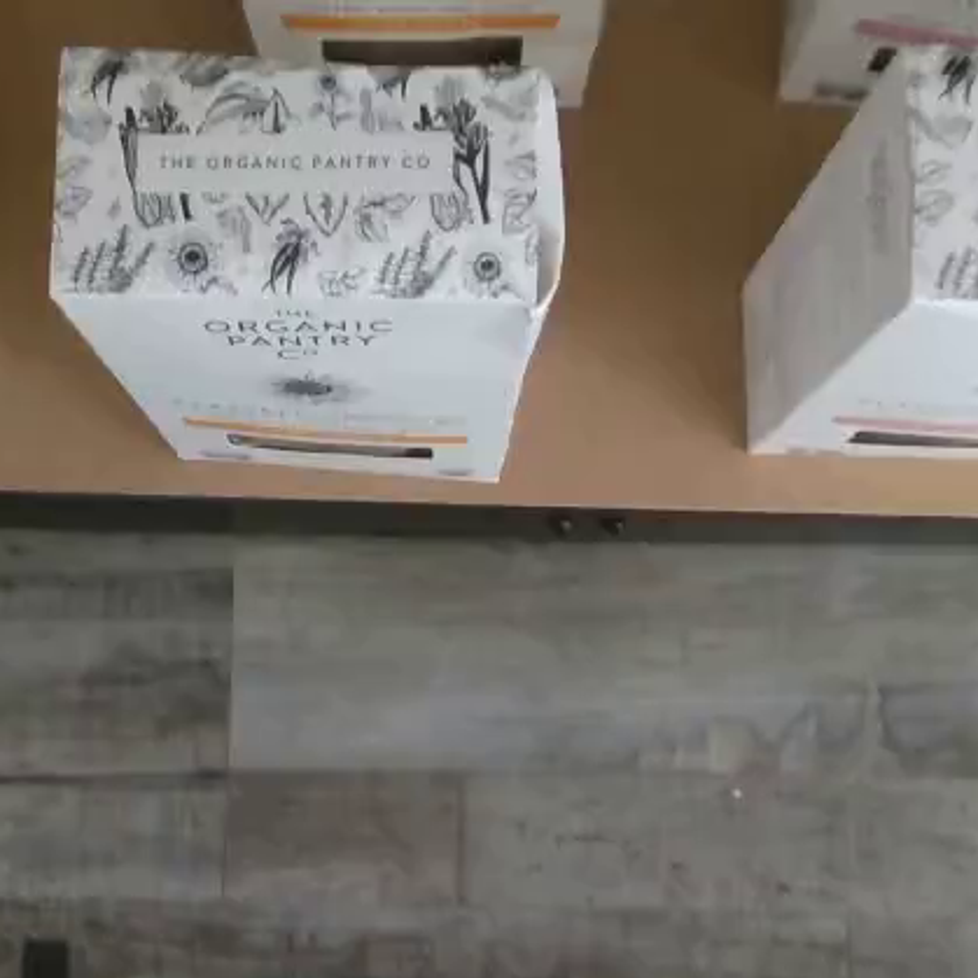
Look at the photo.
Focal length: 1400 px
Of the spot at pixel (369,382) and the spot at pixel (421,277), the spot at pixel (421,277) is higher.
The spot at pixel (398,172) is 19 cm above the shelf.
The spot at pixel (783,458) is 0 cm above the shelf.
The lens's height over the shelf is 51 cm.
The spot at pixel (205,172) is 19 cm above the shelf.
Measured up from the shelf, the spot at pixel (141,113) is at 19 cm.
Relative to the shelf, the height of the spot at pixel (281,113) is 19 cm.
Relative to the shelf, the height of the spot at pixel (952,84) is 18 cm.
